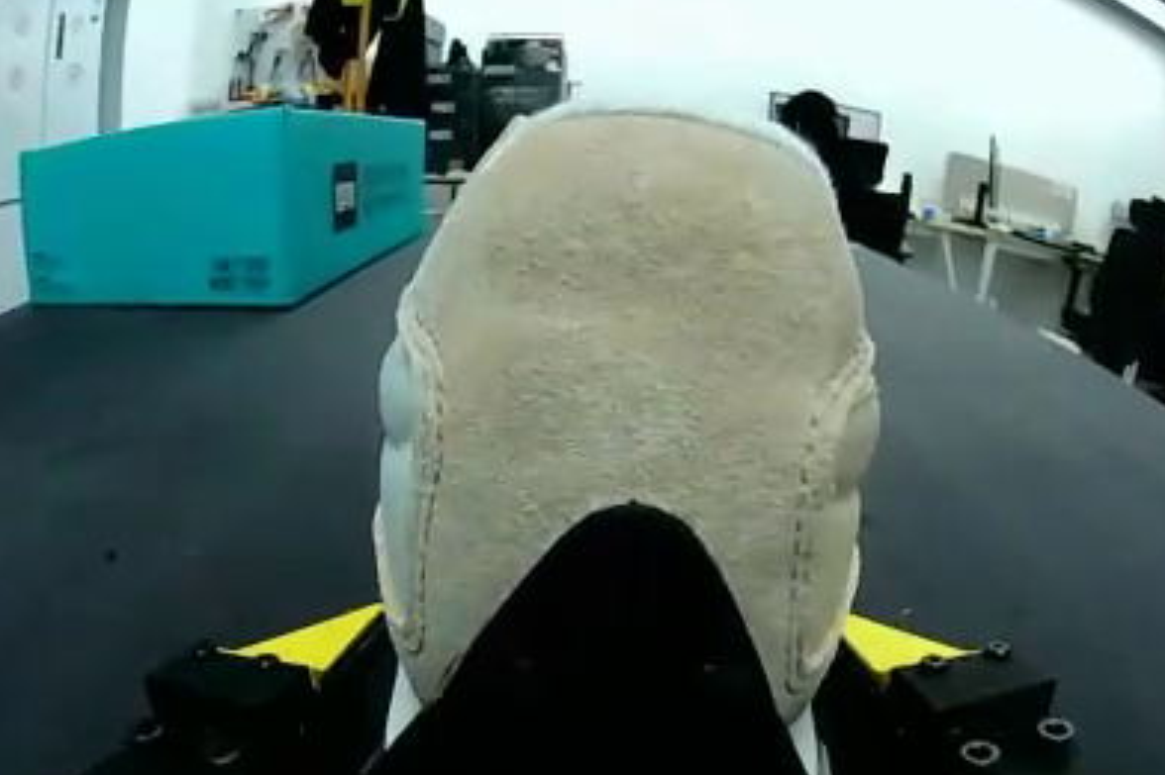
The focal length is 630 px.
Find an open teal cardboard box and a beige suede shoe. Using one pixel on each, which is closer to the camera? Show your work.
Open teal cardboard box: pixel (224, 206), depth: about 36.5 cm
Beige suede shoe: pixel (628, 396), depth: about 6.9 cm
Compare the depths: 6.9 < 36.5
Answer: beige suede shoe
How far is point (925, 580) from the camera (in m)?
0.171
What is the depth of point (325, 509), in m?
0.187
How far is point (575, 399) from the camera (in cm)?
6.9
